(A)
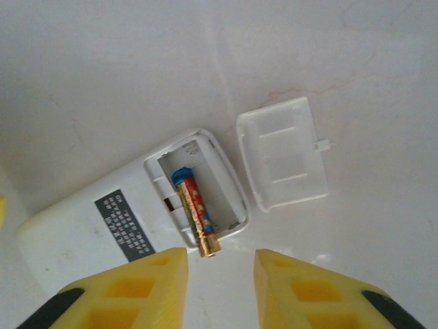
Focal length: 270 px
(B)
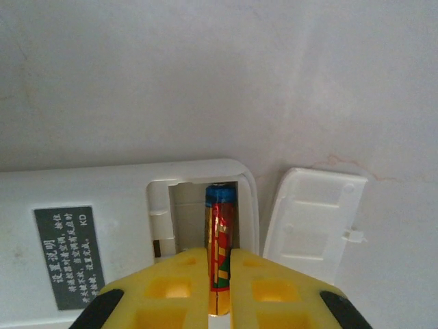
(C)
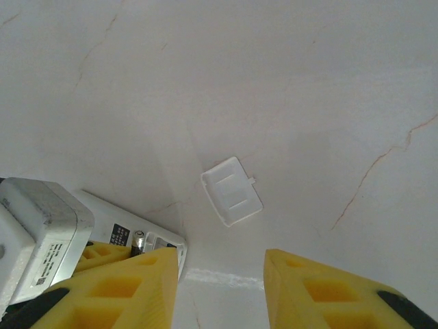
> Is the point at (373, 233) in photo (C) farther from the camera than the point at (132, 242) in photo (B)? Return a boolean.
true
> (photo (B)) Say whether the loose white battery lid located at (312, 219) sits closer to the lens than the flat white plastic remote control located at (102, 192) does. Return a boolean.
false
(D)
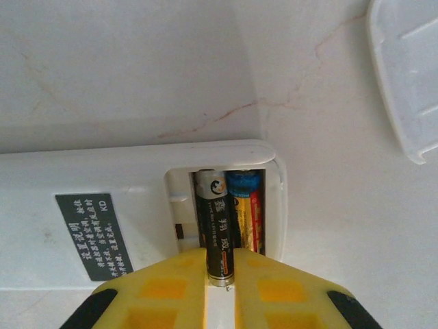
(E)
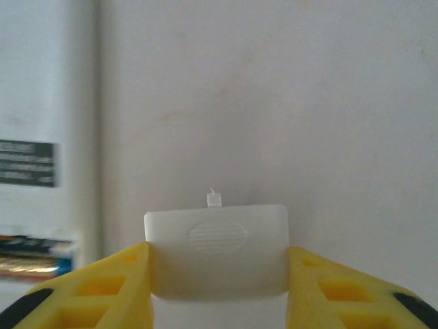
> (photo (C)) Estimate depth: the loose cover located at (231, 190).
222 mm
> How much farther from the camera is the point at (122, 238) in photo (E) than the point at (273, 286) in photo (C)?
43 mm
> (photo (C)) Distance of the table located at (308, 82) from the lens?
198 mm
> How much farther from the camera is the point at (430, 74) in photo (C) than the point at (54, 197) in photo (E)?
70 mm
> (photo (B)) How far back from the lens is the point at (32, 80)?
84 mm
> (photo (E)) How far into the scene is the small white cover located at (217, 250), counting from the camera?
93 mm
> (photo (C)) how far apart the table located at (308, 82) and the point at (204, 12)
104 mm
